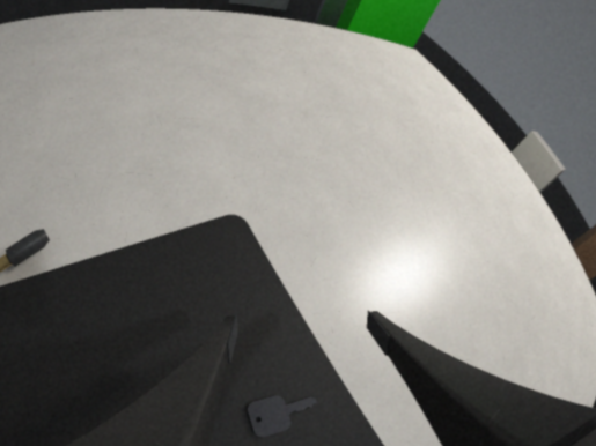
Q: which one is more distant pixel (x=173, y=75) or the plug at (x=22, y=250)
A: Pixel (x=173, y=75)
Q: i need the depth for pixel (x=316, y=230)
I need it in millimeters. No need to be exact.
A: About 278 mm
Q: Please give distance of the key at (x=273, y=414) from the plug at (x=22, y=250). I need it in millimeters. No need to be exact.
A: About 206 mm
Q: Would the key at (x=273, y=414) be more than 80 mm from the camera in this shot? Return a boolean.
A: True
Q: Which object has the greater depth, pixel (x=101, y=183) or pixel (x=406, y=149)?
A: Pixel (x=406, y=149)
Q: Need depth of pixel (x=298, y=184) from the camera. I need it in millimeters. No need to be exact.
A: About 301 mm
